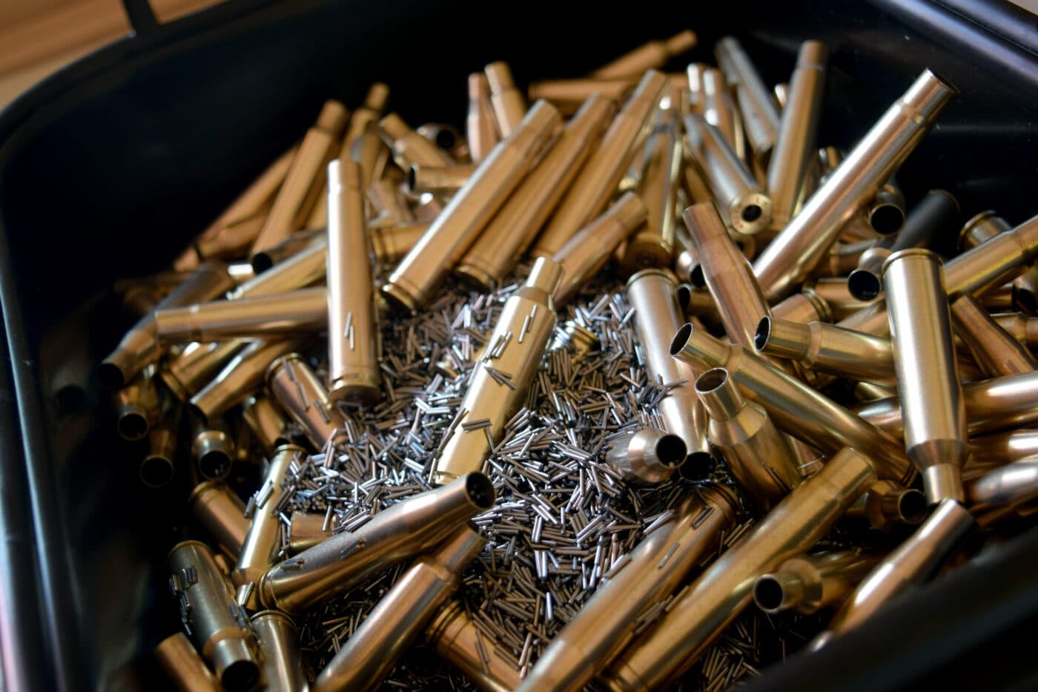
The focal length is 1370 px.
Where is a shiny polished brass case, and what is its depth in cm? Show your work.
Pixel: (741, 573)
Opposite edges: (610, 688), (864, 457)
Size in the image = sqrt((864 - 610)**2 + (688 - 457)**2) = 343 px
Actual size ~ 5.6 cm
Distance = focal length * actual size / size in the image = 1370 * 5.6 / 343 = 22.4 cm
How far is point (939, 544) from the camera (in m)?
0.21
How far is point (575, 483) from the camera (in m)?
0.25
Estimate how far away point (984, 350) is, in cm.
24.7
